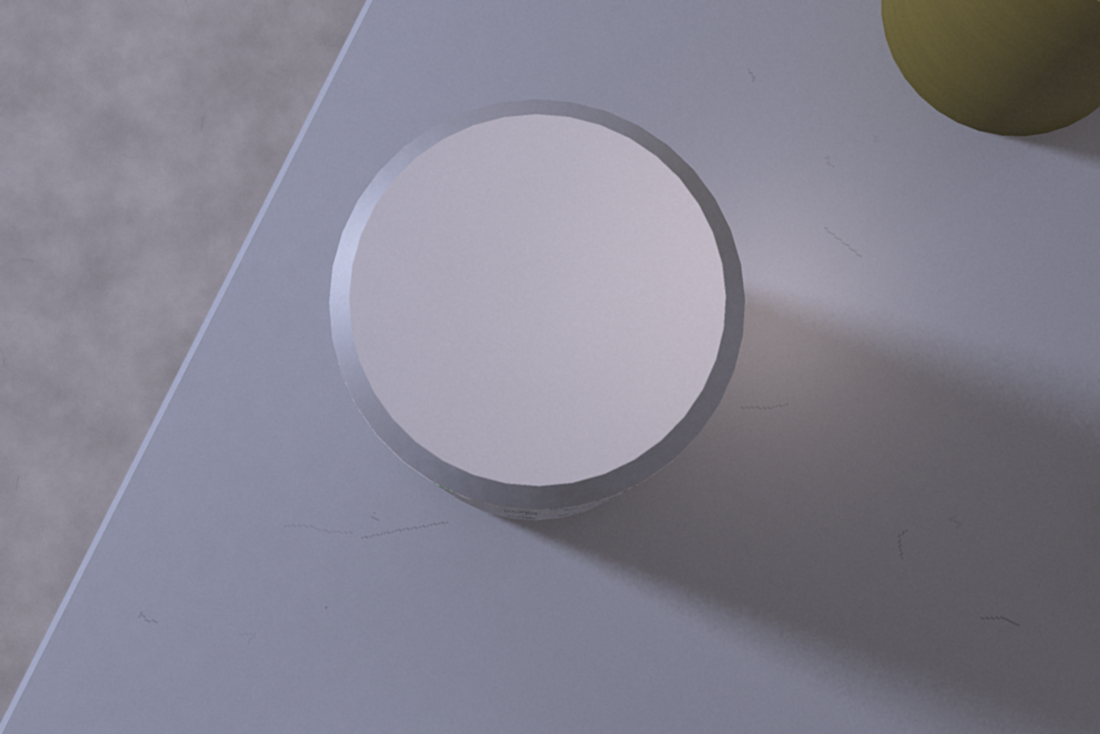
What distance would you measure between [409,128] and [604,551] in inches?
4.66

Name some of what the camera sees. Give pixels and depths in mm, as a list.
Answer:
- can (537, 307): 250 mm

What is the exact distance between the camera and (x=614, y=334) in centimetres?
25.0

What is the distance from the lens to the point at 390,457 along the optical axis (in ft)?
1.17

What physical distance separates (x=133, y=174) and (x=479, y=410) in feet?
3.57

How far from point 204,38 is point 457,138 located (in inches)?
43.05

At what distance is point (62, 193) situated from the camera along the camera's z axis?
1.26 metres

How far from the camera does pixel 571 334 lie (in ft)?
0.82

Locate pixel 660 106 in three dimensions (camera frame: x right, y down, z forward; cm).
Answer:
(2.8, -6.7, 36.9)

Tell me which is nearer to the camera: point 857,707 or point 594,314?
point 594,314

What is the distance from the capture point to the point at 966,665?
1.156ft

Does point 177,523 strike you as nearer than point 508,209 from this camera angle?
No

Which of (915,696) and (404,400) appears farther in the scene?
(915,696)

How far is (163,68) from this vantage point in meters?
1.27

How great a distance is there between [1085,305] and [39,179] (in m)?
1.08

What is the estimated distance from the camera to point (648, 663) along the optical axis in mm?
351

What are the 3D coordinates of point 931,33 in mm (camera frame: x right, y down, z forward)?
(91, -80, 343)

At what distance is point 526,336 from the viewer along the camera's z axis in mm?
250
